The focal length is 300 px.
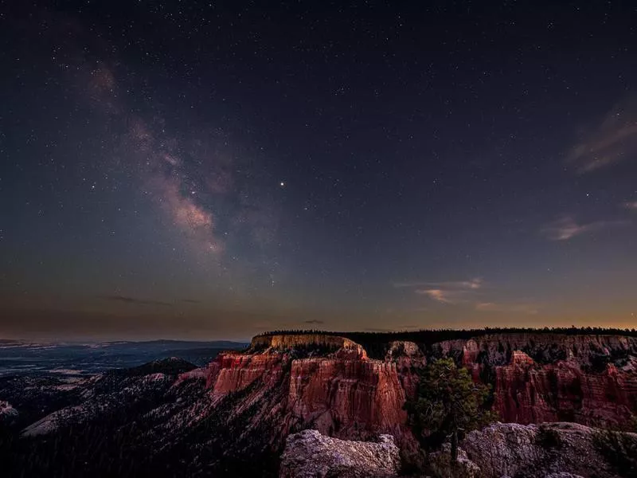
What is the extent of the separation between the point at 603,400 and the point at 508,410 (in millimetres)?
14780

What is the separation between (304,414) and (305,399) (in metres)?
3.58

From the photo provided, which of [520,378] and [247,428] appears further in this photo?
[247,428]

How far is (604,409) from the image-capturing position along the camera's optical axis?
162 ft

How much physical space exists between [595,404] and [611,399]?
240 centimetres

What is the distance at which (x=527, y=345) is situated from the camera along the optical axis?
68.9 m

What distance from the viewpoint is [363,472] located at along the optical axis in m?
17.6

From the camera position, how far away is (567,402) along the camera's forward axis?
53406 mm

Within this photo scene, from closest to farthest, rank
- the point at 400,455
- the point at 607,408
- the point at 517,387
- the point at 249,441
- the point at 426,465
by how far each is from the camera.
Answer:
the point at 426,465
the point at 400,455
the point at 607,408
the point at 517,387
the point at 249,441

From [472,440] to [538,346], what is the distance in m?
56.5

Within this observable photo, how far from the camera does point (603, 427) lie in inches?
839

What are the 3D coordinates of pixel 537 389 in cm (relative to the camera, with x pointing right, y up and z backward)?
(4156, -2843, -5681)

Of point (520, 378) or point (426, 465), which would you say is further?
point (520, 378)

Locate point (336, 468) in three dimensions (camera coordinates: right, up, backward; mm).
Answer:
(1060, -13549, -17750)

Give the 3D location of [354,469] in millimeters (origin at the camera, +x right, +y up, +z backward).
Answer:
(2135, -13584, -17672)

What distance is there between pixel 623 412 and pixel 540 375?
11787 mm

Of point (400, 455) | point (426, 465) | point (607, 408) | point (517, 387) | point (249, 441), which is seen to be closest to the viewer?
point (426, 465)

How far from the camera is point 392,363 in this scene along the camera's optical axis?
243 feet

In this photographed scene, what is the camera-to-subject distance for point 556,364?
5878 cm

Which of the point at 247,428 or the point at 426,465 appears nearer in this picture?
the point at 426,465

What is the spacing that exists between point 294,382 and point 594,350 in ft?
218

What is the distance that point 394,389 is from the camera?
68938mm

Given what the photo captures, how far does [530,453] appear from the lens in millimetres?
21109
